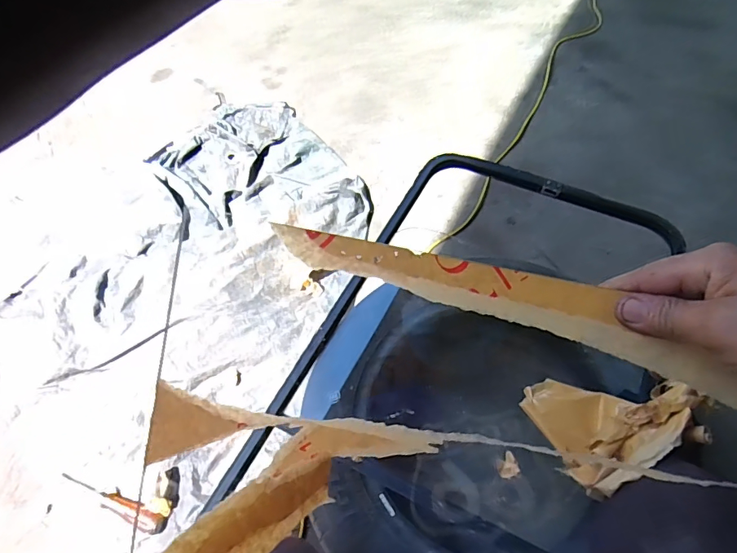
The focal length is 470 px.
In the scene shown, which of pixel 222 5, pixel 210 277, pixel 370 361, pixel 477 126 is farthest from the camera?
pixel 222 5

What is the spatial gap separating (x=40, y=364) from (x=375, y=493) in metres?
0.677

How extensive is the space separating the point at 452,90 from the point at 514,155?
29.9 cm

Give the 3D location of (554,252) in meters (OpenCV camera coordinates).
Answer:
(0.423, -0.055, 1.020)

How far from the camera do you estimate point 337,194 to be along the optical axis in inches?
40.82

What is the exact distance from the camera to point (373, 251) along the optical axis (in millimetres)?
289

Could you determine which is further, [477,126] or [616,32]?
[616,32]

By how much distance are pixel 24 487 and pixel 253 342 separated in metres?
0.423

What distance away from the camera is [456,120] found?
120.9 centimetres

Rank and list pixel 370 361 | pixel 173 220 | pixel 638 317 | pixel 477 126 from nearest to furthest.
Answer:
pixel 638 317 < pixel 370 361 < pixel 173 220 < pixel 477 126

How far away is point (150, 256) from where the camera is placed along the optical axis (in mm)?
1032

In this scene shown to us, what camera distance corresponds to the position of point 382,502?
1.978ft

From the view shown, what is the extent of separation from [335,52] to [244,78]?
28.7cm

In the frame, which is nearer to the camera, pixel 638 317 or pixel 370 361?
pixel 638 317

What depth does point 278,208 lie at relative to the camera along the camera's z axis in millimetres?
1076

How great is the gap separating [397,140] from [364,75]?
0.313 m

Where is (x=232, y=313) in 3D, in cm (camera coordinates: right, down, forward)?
(-24.6, 6.8, 88.4)

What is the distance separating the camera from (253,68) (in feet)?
4.651

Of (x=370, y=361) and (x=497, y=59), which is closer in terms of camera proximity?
(x=370, y=361)

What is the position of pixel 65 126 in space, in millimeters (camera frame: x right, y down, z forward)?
(-823, -413, 1364)

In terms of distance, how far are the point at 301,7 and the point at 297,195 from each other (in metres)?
0.940

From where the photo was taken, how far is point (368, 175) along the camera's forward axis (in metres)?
1.133

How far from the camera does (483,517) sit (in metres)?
0.553
